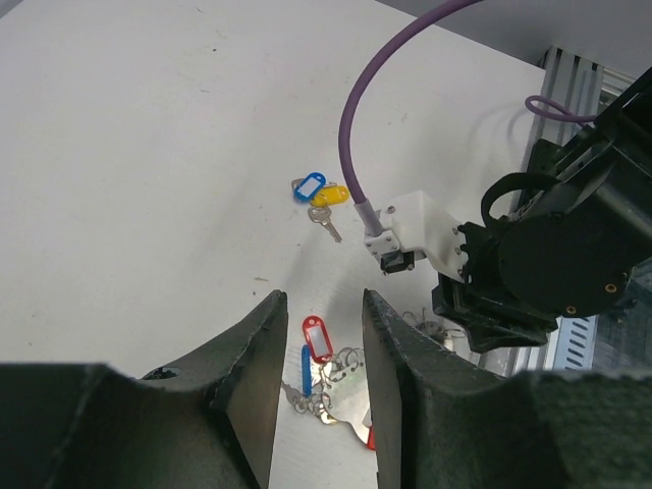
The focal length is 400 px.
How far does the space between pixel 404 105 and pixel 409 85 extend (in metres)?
0.04

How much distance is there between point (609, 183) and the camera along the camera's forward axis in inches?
6.86

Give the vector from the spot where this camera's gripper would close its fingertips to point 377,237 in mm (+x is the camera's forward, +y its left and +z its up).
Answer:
(131, -36, 25)

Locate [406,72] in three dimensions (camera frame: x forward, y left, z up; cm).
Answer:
(56.5, -11.5, 25.0)

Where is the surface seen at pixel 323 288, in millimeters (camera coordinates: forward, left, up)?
(425, 3, -43)

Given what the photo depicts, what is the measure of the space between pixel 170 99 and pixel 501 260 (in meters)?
0.45

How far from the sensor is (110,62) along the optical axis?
50.9 cm

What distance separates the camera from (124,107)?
1.590 feet

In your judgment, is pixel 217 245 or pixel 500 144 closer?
pixel 217 245

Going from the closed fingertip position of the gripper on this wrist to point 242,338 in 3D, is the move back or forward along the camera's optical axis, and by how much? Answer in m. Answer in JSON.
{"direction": "back", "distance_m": 0.054}

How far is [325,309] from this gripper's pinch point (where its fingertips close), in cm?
27.1

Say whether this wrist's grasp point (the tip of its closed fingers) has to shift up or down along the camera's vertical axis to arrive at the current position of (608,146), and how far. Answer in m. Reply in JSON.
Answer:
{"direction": "up", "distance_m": 0.071}

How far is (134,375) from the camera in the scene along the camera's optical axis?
36.9 cm

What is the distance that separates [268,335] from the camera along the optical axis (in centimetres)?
9.9

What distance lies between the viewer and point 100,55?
511 mm

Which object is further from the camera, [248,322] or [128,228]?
[128,228]

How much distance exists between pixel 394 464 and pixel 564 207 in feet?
0.54

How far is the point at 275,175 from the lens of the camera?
1.550ft

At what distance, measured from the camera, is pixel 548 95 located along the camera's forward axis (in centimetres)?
58.6

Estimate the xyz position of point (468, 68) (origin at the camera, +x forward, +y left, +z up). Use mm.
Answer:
(584, -209, 265)

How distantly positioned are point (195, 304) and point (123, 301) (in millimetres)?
70

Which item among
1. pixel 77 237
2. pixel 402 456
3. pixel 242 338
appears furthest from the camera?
pixel 77 237

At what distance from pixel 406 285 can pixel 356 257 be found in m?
0.06

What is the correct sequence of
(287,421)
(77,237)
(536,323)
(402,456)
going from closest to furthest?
(402,456)
(536,323)
(287,421)
(77,237)

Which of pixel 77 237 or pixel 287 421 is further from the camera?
pixel 77 237

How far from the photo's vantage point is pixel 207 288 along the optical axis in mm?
410

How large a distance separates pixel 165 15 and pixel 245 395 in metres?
0.63
